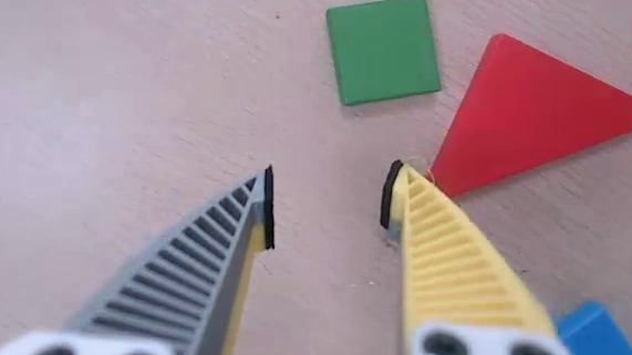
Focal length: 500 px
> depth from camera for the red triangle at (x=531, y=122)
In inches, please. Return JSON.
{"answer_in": 7.3}
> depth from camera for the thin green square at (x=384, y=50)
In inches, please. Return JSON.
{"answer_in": 7.1}
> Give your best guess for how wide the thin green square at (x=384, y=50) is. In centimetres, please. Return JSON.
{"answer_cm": 3.7}
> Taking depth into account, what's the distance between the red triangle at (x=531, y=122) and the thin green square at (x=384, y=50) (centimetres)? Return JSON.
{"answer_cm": 6.1}
